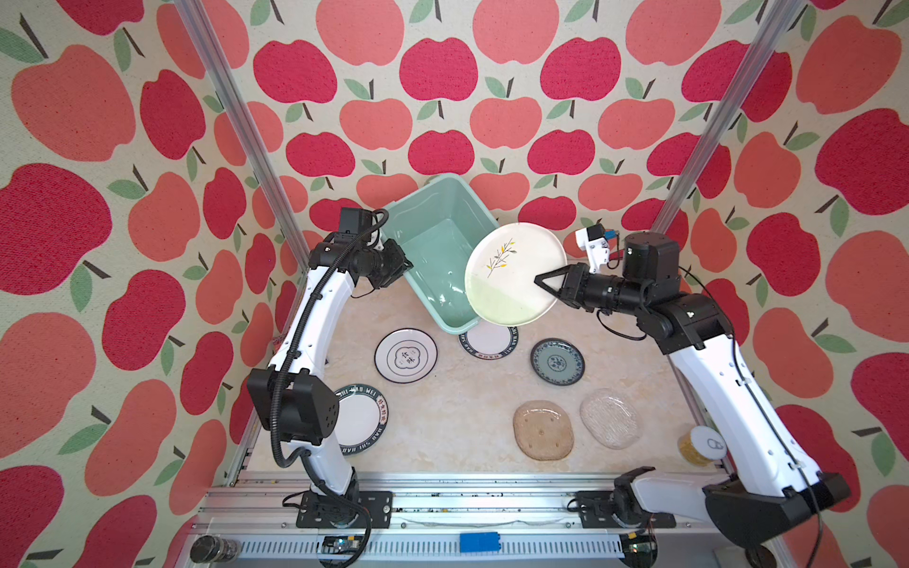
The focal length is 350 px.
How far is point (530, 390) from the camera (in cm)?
94.9
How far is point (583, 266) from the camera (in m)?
0.558
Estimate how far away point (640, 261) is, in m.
0.490
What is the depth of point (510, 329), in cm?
105.1
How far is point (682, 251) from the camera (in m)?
1.033
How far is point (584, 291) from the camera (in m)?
0.569
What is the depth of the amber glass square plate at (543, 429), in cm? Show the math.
Actual span ≈ 14.1 cm
Edges: (543, 399), (543, 459)
Apparent span = 459 - 399 = 60 px
Distance from the camera = focal length * actual span / apparent span = 350 * 14.1 / 60 = 82.2 cm
